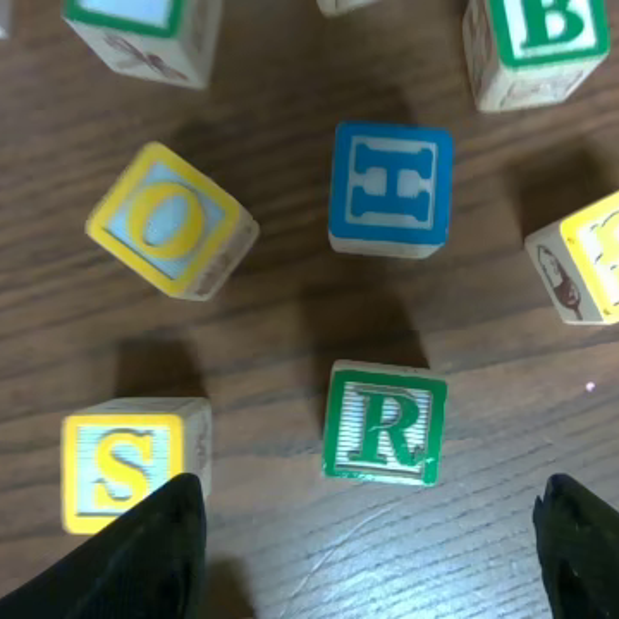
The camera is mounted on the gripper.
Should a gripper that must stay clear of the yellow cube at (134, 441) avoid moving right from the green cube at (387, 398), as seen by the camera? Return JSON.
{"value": "no"}
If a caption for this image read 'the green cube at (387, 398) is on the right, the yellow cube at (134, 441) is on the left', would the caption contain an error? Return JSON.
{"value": "no"}
